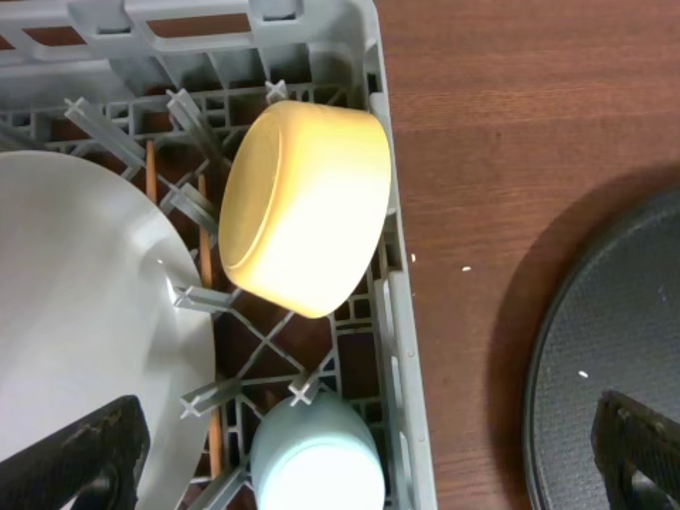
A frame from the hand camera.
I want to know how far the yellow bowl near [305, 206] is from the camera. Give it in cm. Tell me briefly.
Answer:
From where the picture was taken, the yellow bowl near [305, 206] is about 20.2 centimeters away.
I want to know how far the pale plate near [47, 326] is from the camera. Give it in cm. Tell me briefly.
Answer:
From where the picture was taken, the pale plate near [47, 326] is about 22.2 centimeters away.
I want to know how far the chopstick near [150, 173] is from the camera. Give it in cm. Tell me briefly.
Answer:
From where the picture was taken, the chopstick near [150, 173] is about 32.8 centimeters away.
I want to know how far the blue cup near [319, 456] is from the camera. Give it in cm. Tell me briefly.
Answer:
From where the picture was taken, the blue cup near [319, 456] is about 20.7 centimeters away.
